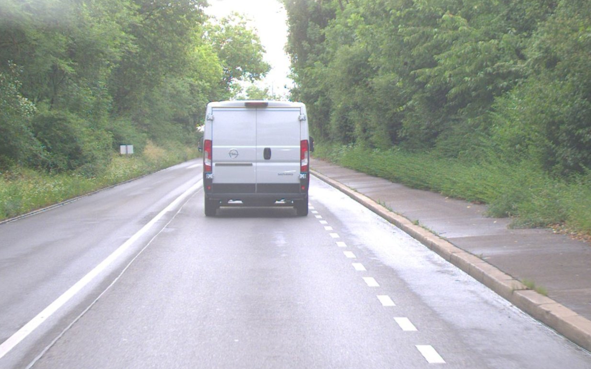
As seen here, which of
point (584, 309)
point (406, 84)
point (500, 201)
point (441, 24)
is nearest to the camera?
point (584, 309)

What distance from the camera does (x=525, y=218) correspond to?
2701 cm

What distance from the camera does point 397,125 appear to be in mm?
62077

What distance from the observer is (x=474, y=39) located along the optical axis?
38238 millimetres

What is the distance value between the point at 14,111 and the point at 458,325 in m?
35.3

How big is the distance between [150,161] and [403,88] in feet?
91.3

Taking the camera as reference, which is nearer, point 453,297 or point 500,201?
point 453,297

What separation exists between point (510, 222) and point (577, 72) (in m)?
3.45

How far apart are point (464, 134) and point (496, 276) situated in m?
24.2

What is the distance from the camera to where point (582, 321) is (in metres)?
13.5

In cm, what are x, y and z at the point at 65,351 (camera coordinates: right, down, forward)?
(-170, 122, 1215)

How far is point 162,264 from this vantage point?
66.4ft

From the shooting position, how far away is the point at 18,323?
566 inches

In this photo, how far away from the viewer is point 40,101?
55362 mm

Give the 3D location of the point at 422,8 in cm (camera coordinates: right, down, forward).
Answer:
(334, -461, 4323)

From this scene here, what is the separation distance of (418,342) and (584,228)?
1109 centimetres

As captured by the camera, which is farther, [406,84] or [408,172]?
[406,84]

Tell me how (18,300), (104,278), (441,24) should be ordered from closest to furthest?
1. (18,300)
2. (104,278)
3. (441,24)

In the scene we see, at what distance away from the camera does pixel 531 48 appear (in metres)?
34.3

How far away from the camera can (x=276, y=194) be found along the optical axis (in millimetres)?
30526

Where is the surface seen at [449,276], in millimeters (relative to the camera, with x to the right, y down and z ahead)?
(1781, 1053, 19038)

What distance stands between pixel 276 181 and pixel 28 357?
1876 centimetres
